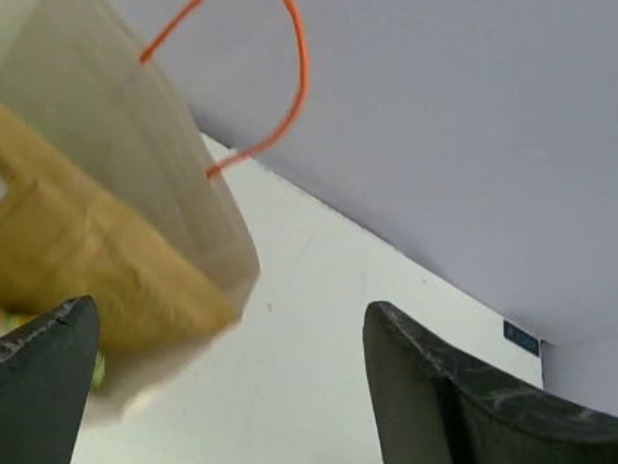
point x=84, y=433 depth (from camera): 482 mm.
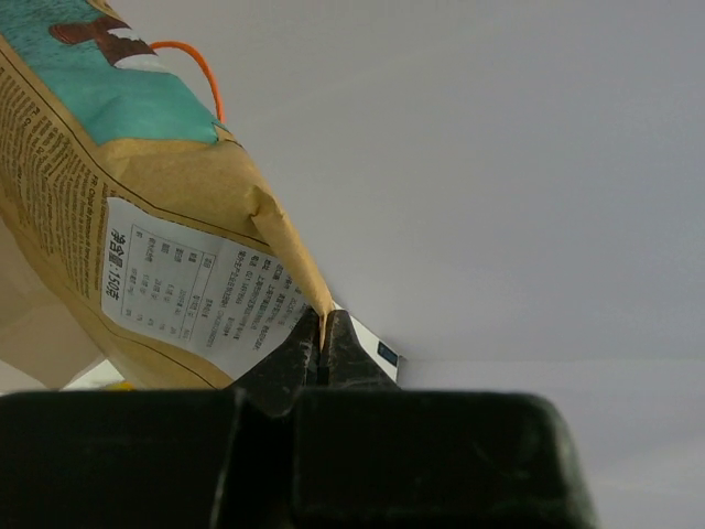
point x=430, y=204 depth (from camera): 596 mm.
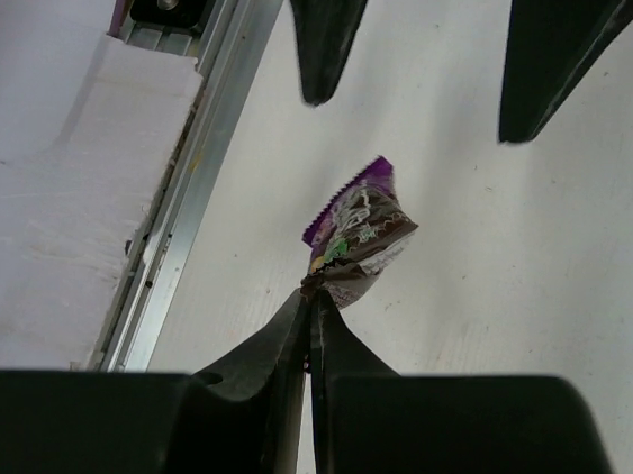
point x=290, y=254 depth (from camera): 325 mm.
